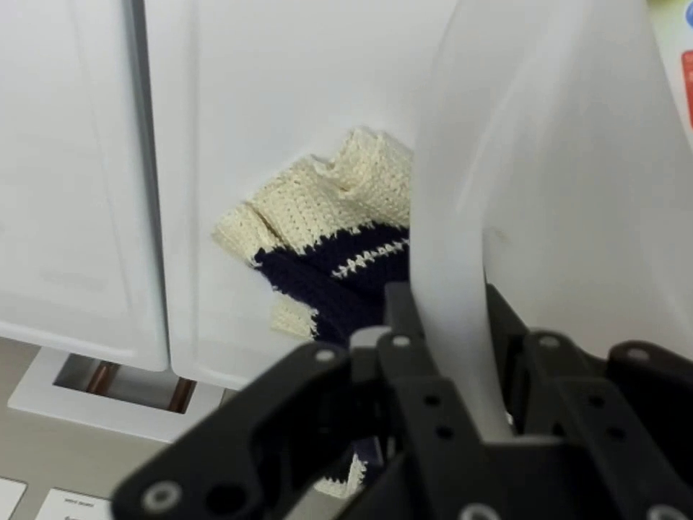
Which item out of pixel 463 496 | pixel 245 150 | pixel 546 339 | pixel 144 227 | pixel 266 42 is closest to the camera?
pixel 463 496

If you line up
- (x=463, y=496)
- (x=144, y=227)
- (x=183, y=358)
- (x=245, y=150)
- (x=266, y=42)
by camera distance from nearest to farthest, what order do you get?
(x=463, y=496) → (x=266, y=42) → (x=245, y=150) → (x=144, y=227) → (x=183, y=358)

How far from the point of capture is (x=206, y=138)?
0.399 metres

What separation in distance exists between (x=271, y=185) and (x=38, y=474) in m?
0.545

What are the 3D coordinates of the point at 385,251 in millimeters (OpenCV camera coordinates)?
(31, -7, 417)

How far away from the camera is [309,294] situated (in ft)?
1.357

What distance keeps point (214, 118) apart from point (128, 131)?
0.073m

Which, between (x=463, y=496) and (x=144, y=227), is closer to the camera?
(x=463, y=496)

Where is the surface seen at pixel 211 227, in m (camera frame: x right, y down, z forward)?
(-0.120, -0.029, 0.470)

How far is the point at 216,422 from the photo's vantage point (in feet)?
0.321

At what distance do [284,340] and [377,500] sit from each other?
51.3 cm

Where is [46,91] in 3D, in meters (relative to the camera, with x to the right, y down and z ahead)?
(-0.219, -0.123, 0.385)

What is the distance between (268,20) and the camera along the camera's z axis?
12.78 inches

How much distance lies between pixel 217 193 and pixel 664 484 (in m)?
0.404

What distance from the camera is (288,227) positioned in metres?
0.427

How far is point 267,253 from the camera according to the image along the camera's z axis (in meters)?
0.421

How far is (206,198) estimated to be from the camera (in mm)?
445

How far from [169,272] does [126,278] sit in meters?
0.052

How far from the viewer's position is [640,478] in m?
0.076

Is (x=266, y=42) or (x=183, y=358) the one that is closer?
(x=266, y=42)

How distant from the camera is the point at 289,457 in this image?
10.7 centimetres
